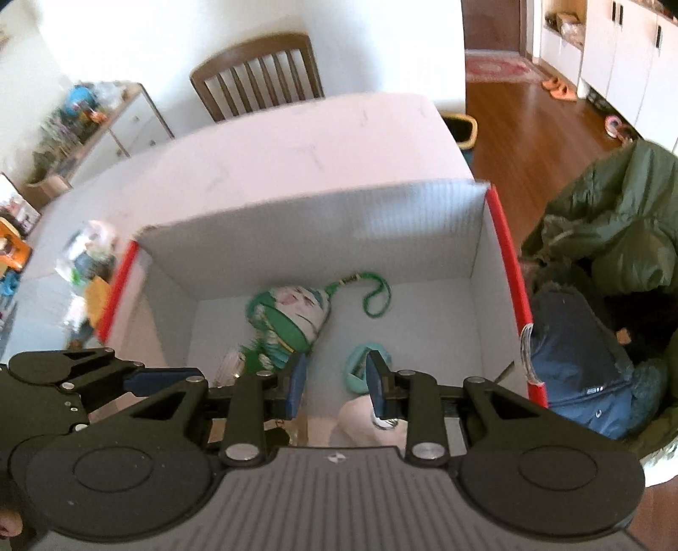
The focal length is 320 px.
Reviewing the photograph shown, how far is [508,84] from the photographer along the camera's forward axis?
1.70m

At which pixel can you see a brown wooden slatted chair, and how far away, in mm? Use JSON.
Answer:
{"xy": [259, 76], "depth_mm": 945}

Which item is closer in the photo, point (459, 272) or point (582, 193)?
point (459, 272)

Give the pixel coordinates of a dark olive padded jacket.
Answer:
(615, 221)

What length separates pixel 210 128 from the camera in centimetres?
52.6

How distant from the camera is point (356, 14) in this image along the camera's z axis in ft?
2.63

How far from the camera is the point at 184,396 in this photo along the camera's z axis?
0.258 feet

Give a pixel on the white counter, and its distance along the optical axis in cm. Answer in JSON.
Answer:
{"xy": [297, 140], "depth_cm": 42.5}

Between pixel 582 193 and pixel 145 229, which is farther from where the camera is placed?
pixel 582 193

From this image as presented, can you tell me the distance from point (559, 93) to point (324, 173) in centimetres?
230.1

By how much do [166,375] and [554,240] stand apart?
68.1 centimetres

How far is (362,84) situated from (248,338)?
45.12 inches

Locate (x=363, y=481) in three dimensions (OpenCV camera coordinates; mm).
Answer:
(5, 35, 47)

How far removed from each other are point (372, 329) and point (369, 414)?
76 millimetres

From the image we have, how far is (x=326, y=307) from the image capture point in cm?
24.3

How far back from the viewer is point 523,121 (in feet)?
4.82

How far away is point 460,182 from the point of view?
0.17m

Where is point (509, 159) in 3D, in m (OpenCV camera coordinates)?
(0.872, -0.618, 1.336)

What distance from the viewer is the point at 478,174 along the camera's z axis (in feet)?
4.36

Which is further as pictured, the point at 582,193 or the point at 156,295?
the point at 582,193
